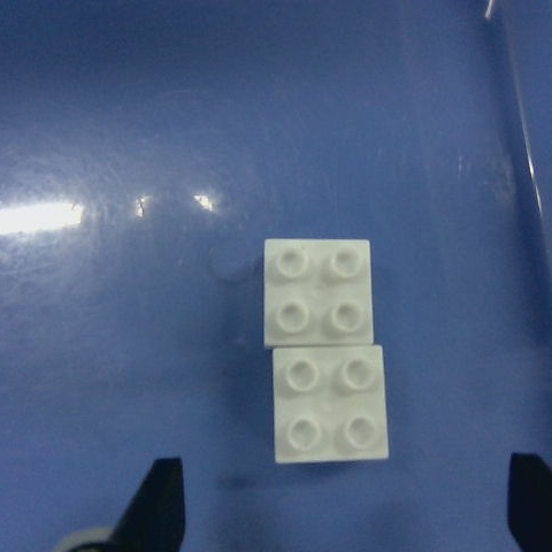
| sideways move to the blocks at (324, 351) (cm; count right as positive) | -0.6 |
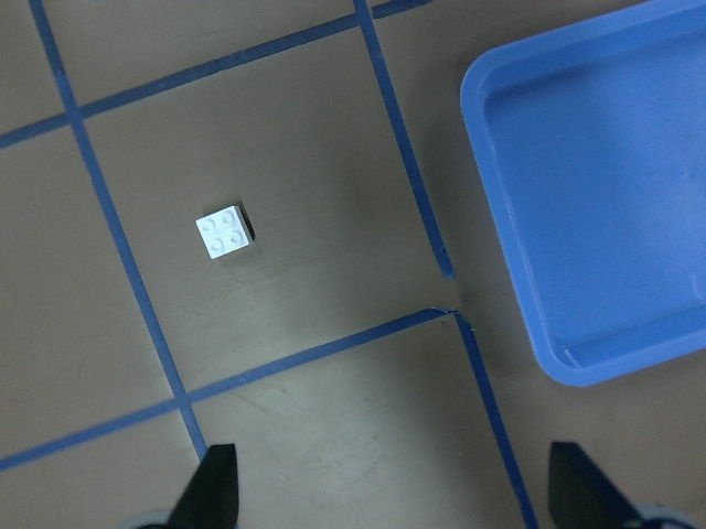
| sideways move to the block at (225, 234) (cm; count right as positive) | -11.6 |
